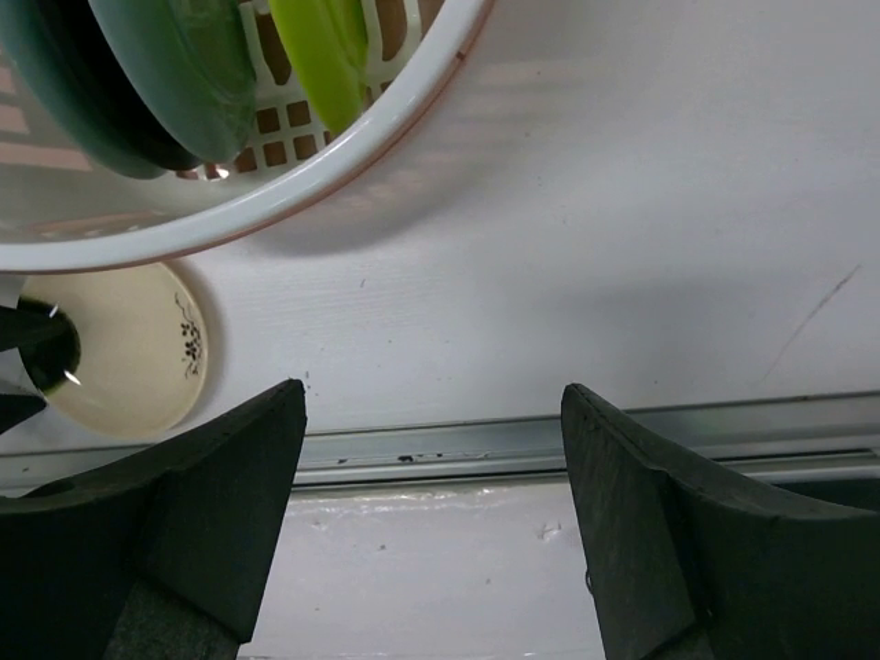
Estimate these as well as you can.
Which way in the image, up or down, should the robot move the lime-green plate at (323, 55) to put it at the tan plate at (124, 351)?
down
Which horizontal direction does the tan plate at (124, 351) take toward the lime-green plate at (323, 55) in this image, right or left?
right
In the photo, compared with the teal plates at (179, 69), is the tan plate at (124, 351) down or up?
down
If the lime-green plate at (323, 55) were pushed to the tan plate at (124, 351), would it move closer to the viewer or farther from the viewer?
farther
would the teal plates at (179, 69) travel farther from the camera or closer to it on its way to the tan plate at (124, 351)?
farther
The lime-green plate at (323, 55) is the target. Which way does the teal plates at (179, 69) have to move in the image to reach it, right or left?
right
